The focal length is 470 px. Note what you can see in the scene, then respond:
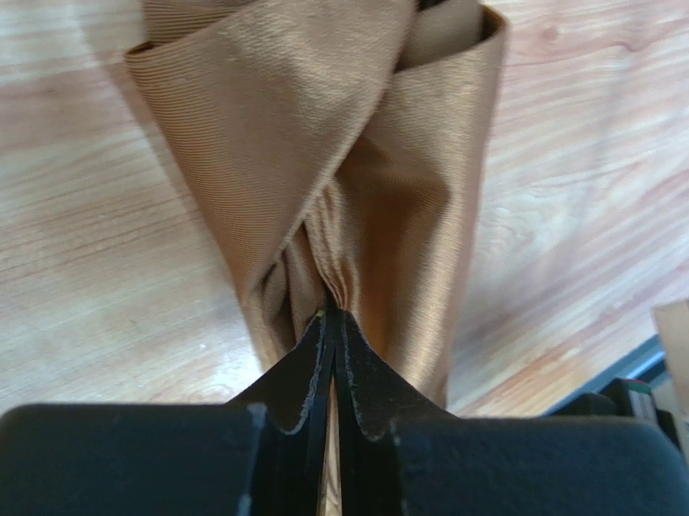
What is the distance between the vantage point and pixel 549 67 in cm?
17.6

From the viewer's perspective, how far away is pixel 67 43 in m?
0.094

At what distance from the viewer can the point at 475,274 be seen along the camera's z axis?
0.212 metres

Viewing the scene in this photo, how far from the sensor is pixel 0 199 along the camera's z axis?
0.099 metres

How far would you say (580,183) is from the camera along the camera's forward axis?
22.5 cm

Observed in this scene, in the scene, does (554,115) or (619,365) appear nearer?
(554,115)

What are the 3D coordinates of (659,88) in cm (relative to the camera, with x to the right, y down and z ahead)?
(15.2, -8.2, 22.5)

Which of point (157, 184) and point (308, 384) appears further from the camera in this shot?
point (157, 184)

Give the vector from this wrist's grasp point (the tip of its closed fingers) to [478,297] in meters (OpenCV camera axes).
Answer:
(0.067, -0.001, 0.073)

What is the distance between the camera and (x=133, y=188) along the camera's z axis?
113 millimetres

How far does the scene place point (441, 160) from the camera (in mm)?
130

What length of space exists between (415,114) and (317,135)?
27 millimetres

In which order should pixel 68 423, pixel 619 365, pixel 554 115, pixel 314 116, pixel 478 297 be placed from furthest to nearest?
pixel 619 365, pixel 478 297, pixel 554 115, pixel 314 116, pixel 68 423

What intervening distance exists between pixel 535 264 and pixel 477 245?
0.054m

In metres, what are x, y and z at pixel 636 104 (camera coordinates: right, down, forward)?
(0.137, -0.072, 0.221)

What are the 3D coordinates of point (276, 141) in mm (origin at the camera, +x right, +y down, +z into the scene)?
(-17, -29, 116)

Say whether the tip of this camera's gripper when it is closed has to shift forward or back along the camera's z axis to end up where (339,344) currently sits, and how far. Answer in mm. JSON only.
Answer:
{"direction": "back", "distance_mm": 38}

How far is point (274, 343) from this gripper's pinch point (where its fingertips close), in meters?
0.022

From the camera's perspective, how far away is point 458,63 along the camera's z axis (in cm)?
11.9

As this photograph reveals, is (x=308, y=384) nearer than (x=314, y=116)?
Yes

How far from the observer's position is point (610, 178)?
23.9 centimetres

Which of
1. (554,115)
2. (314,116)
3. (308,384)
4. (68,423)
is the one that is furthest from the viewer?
(554,115)

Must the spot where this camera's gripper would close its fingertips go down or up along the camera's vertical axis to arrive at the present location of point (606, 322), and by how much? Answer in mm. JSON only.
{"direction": "down", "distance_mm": 25}

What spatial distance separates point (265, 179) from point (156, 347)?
2.44 inches

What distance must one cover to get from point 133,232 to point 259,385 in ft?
0.193

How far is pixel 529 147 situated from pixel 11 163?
0.577ft

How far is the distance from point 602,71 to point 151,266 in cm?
19.2
